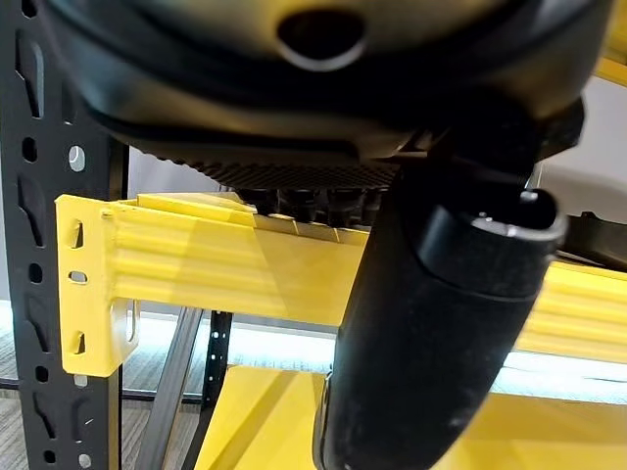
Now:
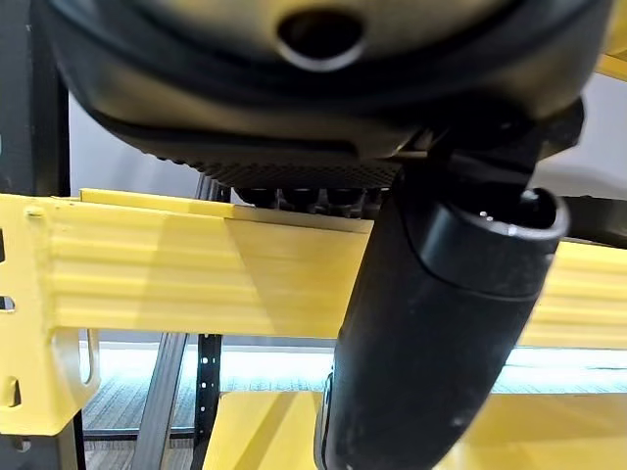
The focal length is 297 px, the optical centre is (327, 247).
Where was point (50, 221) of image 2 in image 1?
[117, 220]
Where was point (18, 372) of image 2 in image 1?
[84, 328]
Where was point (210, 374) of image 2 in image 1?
[219, 347]
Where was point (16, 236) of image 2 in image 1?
[92, 229]
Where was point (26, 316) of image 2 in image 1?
[95, 288]
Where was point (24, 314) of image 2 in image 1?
[93, 286]
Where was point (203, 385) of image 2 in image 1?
[212, 357]
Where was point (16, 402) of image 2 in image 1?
[80, 351]
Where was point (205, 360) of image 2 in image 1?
[216, 335]
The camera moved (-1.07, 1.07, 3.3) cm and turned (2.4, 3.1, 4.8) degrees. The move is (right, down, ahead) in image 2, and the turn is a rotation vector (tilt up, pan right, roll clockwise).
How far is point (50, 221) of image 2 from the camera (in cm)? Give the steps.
Same point in image 1: (117, 220)
Lens distortion: small
With the camera's turn undone = (117, 220) rotated by (-2.4, -3.1, -4.8) degrees = (91, 251)
Disparity in x = 91 - 50 = 41 px
Pixels from centre = 91 - 327 = -236 px
Depth = (focal length * move right - pixels from centre * move ahead) / disparity = (297 * (-1.07) - (-236) * 3.3) / 41 = (-317.79 - (-778.8)) / 41 = 461.01 / 41 = 11.2 cm
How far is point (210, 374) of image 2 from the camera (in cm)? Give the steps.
Same point in image 1: (219, 347)
Lens distortion: small
With the camera's turn undone = (219, 347) rotated by (-2.4, -3.1, -4.8) degrees = (208, 373)
Disparity in x = 208 - 210 = -2 px, too small to triangulate
Depth by eye ~ 66.0 cm
